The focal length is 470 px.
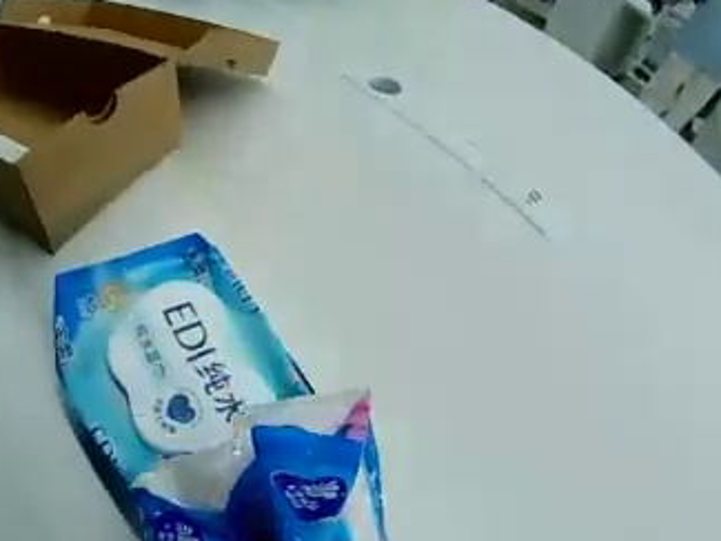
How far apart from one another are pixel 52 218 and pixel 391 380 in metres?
0.259

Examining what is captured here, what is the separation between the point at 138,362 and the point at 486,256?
278 millimetres

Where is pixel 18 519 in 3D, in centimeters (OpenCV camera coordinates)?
(-18.9, 13.3, 18.1)

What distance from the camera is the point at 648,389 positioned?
339 millimetres

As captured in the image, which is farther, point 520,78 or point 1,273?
point 520,78

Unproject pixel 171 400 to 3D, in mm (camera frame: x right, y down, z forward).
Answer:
(-92, 63, 210)

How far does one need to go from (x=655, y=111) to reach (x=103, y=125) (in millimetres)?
2666

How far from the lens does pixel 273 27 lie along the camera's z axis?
582 millimetres

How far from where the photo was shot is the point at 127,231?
31.9 cm

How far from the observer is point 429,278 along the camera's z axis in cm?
35.0

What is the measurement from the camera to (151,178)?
0.356 m

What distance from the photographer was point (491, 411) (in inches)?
11.53

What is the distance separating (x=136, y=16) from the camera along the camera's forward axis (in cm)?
46.6

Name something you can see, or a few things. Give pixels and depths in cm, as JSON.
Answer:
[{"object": "small blue soft tissue pack", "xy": [309, 477], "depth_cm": 10.7}, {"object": "box", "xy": [49, 94], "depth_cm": 39.3}, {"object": "round white table", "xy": [549, 327], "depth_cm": 35.0}]

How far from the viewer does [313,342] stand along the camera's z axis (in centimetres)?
29.5

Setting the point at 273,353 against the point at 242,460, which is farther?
the point at 273,353

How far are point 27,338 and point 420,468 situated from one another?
0.873 feet

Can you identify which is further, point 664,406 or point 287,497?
point 664,406
